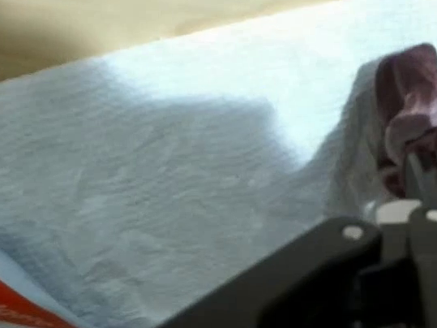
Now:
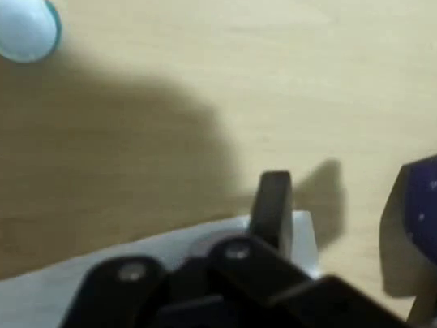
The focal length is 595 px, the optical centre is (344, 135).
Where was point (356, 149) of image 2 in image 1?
out of view
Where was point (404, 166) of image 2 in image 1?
out of view
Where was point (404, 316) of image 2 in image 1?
out of view
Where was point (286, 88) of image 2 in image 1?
out of view
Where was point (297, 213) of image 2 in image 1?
out of view
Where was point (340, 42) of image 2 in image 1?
out of view
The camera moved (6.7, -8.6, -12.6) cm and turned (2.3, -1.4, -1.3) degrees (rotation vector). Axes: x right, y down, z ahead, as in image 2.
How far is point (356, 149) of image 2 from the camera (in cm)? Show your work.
Match in image 1: out of view, so can't triangulate
Estimated depth ≈ 33.8 cm
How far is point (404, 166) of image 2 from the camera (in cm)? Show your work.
Match in image 1: out of view, so can't triangulate
Estimated depth ≈ 34.8 cm
